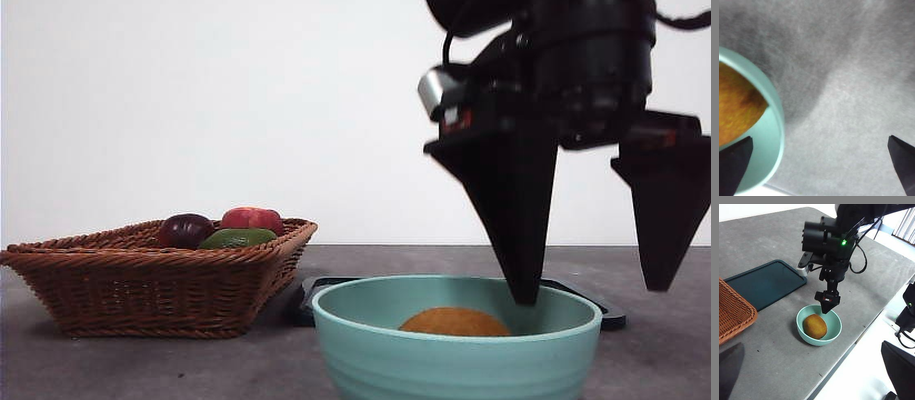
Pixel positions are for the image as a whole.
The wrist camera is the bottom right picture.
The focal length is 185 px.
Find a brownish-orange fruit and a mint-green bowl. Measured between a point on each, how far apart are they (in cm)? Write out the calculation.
Brownish-orange fruit: pixel (815, 326), depth ≈ 47.9 cm
Mint-green bowl: pixel (833, 326), depth ≈ 50.6 cm
Gap across the image ≈ 4.9 cm
Depth gap = 50.6 − 47.9 = 2.7 cm
Distance = √(gap across the image² + depth gap²) = √(4.9² + 2.7²) = 5.6 cm
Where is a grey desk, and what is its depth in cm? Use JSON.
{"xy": [778, 363], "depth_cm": 43.4}
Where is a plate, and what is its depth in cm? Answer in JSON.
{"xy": [765, 284], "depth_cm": 61.0}
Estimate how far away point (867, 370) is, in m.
0.47
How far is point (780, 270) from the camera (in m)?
0.68
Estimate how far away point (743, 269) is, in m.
0.64
